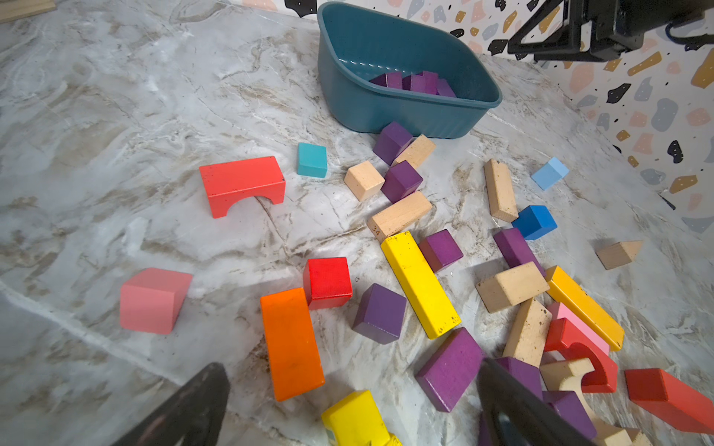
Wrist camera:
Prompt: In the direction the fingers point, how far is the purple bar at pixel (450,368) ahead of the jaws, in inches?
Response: 2.5 in

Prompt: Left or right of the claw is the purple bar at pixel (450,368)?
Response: right

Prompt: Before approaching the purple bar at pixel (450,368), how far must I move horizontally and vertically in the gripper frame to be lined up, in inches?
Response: 2.9 in right, then 3.5 in down

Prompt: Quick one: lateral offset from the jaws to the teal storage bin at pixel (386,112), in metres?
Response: 0.035 m right

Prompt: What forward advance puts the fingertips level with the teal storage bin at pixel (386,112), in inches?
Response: 9.2 in

